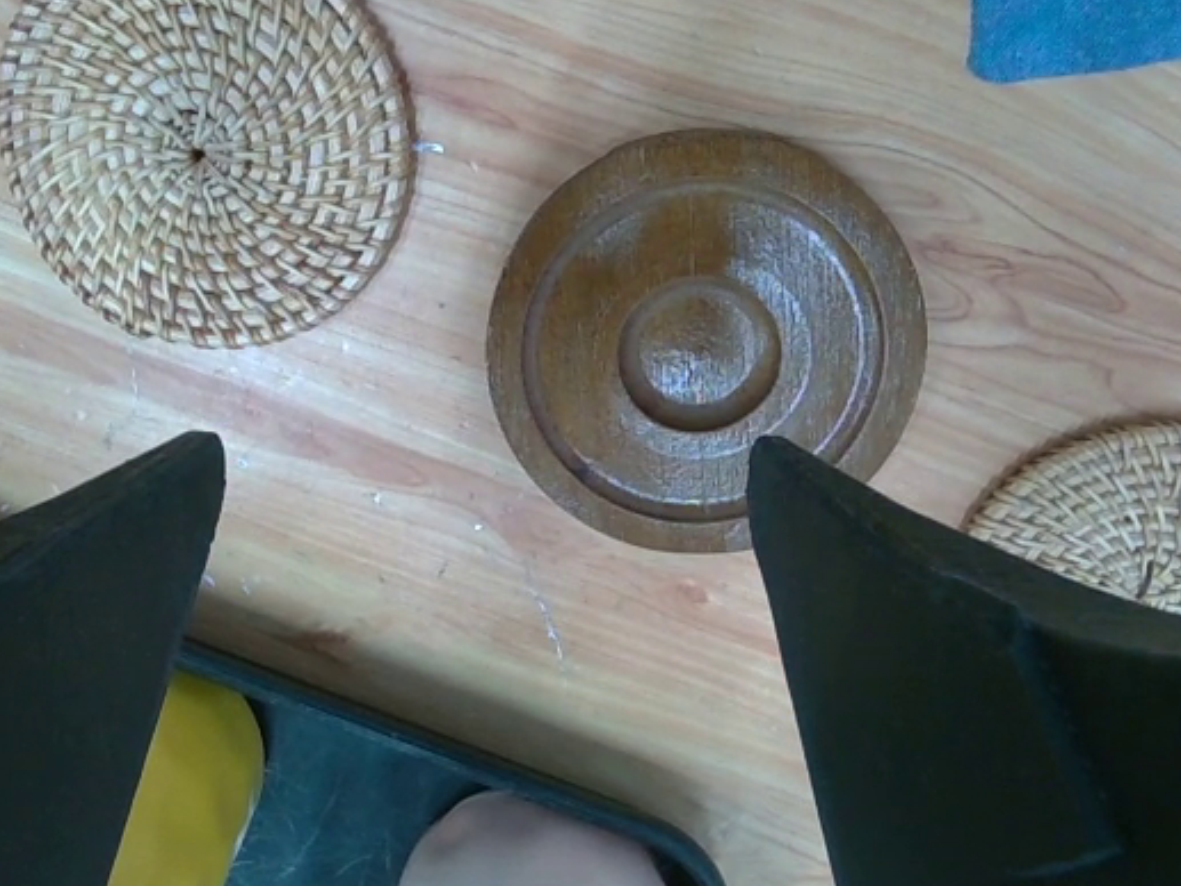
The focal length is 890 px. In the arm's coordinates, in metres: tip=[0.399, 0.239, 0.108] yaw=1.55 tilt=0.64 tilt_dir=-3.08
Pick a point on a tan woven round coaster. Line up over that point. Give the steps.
Tan woven round coaster: at (209, 142)
Where the gripper would land: (514, 347)
Gap right in the image ~ -0.079 m
Gap up in the image ~ 0.052 m
Image right, in the arm's axes = (cos(yaw), sin(yaw)) = (cos(1.55), sin(1.55)) = (0.021, 1.000)
Image up, in the arm's axes = (-sin(yaw), cos(yaw)) = (-1.000, 0.021)
Move = gap right * image right + gap up * image up = -0.079 * (0.021, 1.000) + 0.052 * (-1.000, 0.021) = (-0.054, -0.078) m
Target = tip + move = (0.399, 0.239) + (-0.054, -0.078) = (0.345, 0.161) m
Distance to move = sqrt((-0.054)**2 + (-0.078)**2) = 0.095 m
Lined up to begin with (within 0.02 m)? 0.095 >= 0.02, so no
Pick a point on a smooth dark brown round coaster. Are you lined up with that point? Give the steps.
Smooth dark brown round coaster: at (711, 293)
Where the gripper would land: (514, 347)
Gap right in the image ~ 0.050 m
Gap up in the image ~ 0.014 m
Image right, in the arm's axes = (cos(yaw), sin(yaw)) = (cos(1.55), sin(1.55)) = (0.021, 1.000)
Image up, in the arm's axes = (-sin(yaw), cos(yaw)) = (-1.000, 0.021)
Move = gap right * image right + gap up * image up = 0.050 * (0.021, 1.000) + 0.014 * (-1.000, 0.021) = (-0.013, 0.050) m
Target = tip + move = (0.399, 0.239) + (-0.013, 0.050) = (0.386, 0.289) m
Distance to move = sqrt((-0.013)**2 + 0.050**2) = 0.052 m
Lined up (within 0.02 m)? 0.052 >= 0.02, so no
